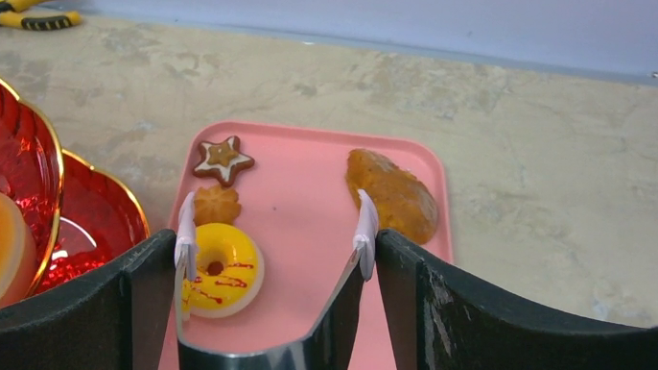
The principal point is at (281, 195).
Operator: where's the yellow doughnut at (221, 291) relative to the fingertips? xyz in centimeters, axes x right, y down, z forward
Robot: -3.9, 5.0, 13.1
